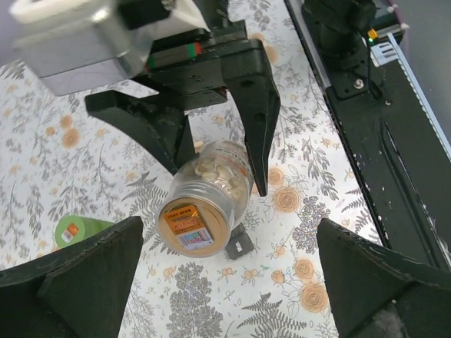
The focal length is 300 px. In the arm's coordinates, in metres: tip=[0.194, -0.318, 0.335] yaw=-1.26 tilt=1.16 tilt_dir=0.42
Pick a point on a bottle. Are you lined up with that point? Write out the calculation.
Bottle: at (203, 207)
Where the gripper would land, going straight down: (229, 227)
Gap right in the image ≈ -0.012 m
Gap up in the image ≈ 0.009 m
Image right, in the arm's axes = (cos(yaw), sin(yaw)) = (cos(-1.26), sin(-1.26)) = (0.306, -0.952)
Image up, in the arm's axes = (-sin(yaw), cos(yaw)) = (0.952, 0.306)
Move = gap right × image right + gap up × image up = -0.012 × (0.306, -0.952) + 0.009 × (0.952, 0.306) = (0.005, 0.014) m
Goal = tip + move = (0.194, -0.318) + (0.005, 0.014) = (0.199, -0.304) m
Length of the move = √(0.005² + 0.014²) = 0.015 m
Lined up (within 0.02 m)? 0.015 < 0.02, so yes
